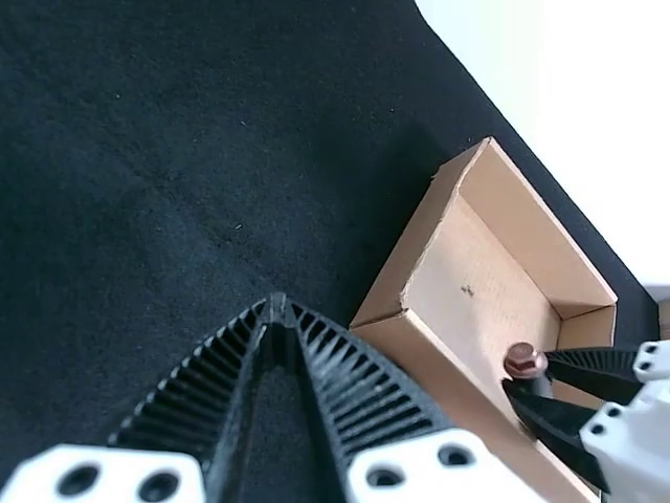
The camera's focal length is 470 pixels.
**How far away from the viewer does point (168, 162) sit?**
about 265 millimetres

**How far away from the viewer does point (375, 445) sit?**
about 81 millimetres

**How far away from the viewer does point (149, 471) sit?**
about 71 millimetres

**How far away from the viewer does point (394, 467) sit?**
about 74 millimetres

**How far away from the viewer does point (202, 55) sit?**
about 308 millimetres

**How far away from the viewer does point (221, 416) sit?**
about 88 millimetres

